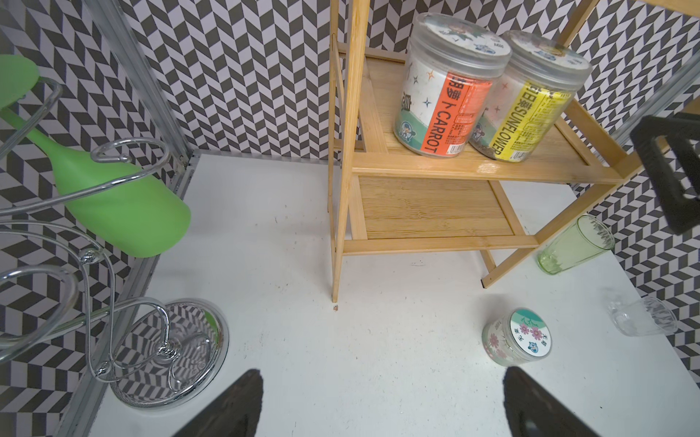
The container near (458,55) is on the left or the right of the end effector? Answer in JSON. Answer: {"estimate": "right"}
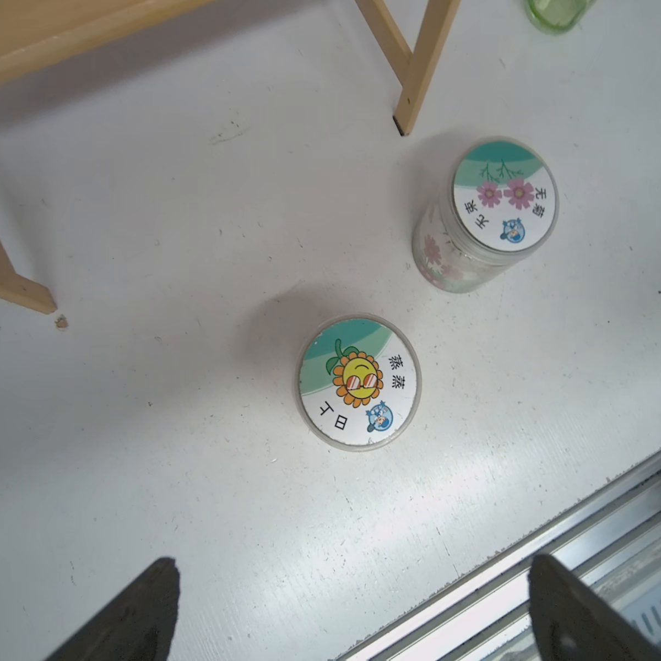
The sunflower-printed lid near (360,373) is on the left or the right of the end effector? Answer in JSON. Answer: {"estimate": "right"}
